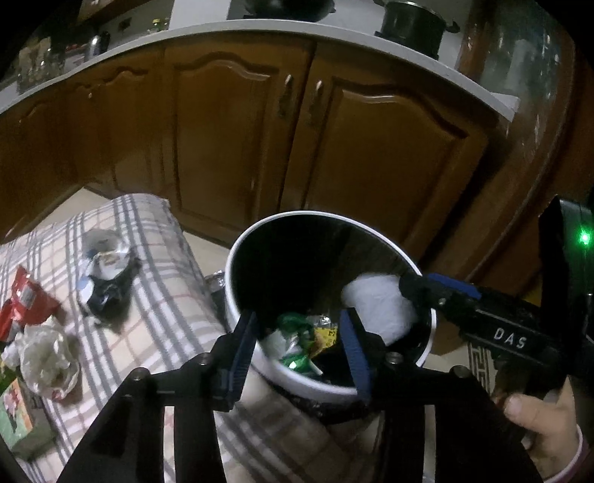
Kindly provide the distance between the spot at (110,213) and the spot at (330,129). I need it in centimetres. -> 46.6
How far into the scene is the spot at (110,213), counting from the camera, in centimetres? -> 23.0
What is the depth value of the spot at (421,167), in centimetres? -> 48.7
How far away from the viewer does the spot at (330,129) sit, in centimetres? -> 50.1
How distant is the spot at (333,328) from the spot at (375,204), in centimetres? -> 37.9
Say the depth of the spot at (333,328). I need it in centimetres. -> 31.5
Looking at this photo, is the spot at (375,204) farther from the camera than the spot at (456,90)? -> Yes.
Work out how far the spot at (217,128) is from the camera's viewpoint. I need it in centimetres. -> 57.0
